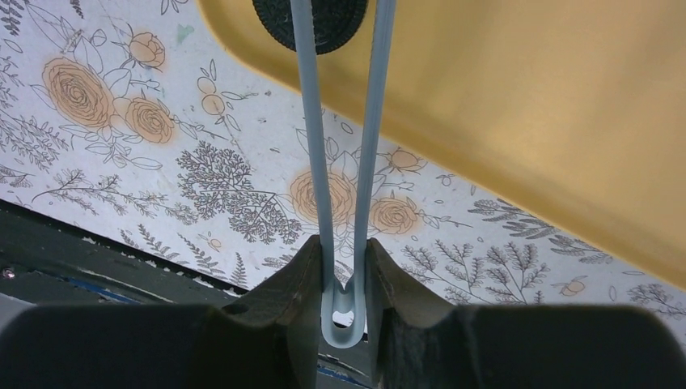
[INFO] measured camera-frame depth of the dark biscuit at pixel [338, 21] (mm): 135
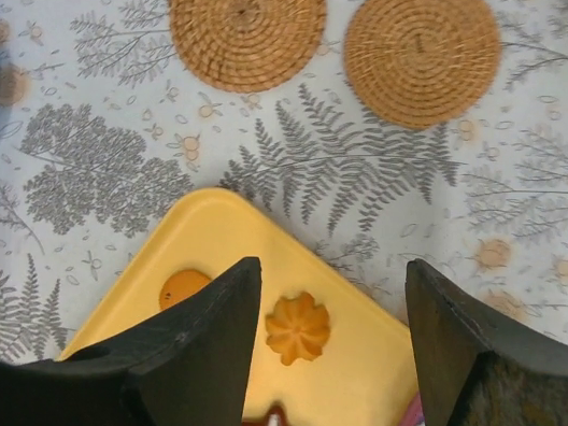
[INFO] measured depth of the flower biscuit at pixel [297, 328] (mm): 296
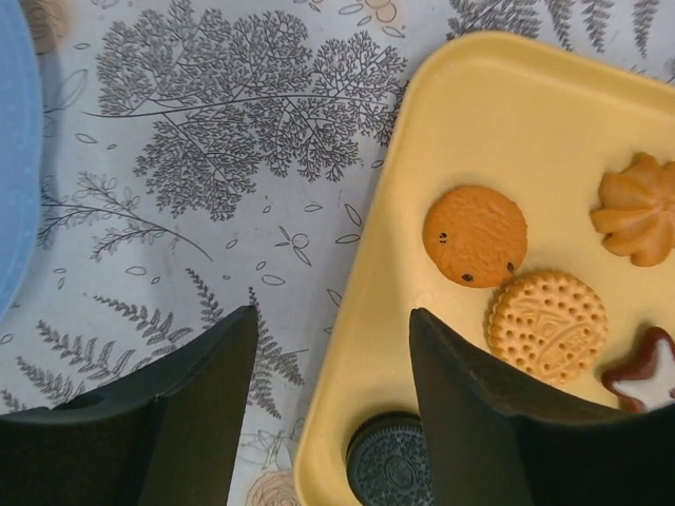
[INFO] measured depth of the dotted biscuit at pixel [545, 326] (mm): 186
